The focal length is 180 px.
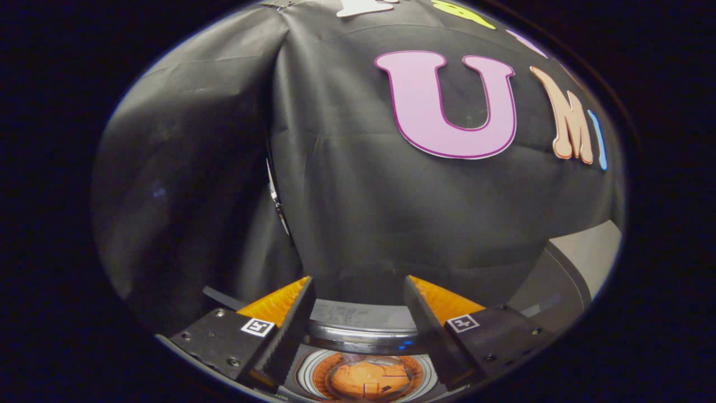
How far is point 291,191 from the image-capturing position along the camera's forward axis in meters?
0.292

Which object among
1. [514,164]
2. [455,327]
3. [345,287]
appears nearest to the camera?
[455,327]

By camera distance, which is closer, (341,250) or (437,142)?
(437,142)

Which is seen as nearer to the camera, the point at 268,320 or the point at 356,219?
the point at 268,320

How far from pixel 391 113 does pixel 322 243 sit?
281 millimetres

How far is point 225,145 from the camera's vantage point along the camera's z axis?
0.208m

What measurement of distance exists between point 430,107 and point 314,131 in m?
0.186

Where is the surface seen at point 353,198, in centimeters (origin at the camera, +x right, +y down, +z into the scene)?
(-1.5, -1.9, 30.0)

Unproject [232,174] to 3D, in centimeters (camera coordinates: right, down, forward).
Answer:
(-21.1, -6.4, 24.0)

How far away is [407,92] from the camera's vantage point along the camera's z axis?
208 mm

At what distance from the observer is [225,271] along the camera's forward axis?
9.54 inches

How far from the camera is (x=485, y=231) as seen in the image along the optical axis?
0.268 meters

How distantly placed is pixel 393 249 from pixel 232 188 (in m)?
0.304

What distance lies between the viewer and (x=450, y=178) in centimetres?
25.5

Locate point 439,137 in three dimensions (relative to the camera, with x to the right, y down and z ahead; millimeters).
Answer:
(112, -118, 230)

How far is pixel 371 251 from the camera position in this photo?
0.325 metres

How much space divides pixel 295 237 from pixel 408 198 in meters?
0.212

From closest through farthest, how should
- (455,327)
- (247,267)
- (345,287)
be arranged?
(455,327) < (247,267) < (345,287)

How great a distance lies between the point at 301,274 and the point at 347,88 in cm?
39.9

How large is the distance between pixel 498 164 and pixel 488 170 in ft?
0.071

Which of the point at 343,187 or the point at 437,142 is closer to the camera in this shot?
the point at 437,142

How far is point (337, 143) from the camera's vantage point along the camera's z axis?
272 millimetres

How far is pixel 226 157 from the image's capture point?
219mm
